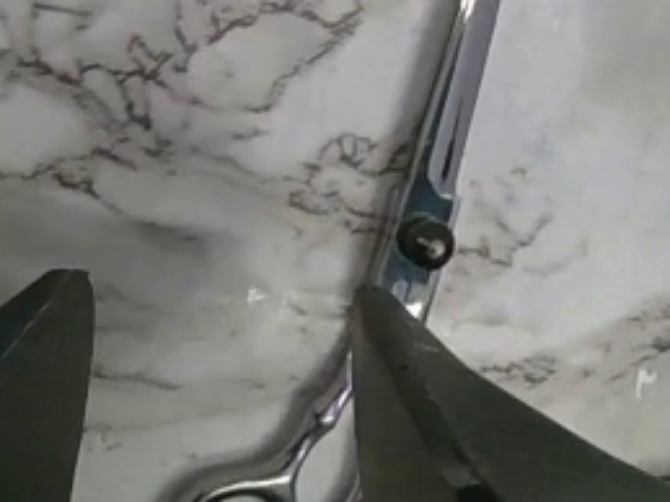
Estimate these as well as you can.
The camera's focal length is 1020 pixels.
**Does the camera see the point at x=244, y=81 at a greater distance than the point at x=609, y=342?
(A) Yes
(B) No**
B

**Which is further into the scene, the point at x=534, y=430 or the point at x=549, y=29?
(A) the point at x=549, y=29
(B) the point at x=534, y=430**
A

**Judging by depth only, is the point at x=412, y=50 nearer to the viewer than the point at x=415, y=345?
(A) No
(B) Yes**
A

**Could you estimate how far the point at x=275, y=89 is from the camera?
(A) 0.045 m
(B) 0.086 m
(C) 0.162 m
(D) 0.306 m**
C

**Distance from the point at x=275, y=89 to the point at x=244, y=81 (m)?**
0.005 m.

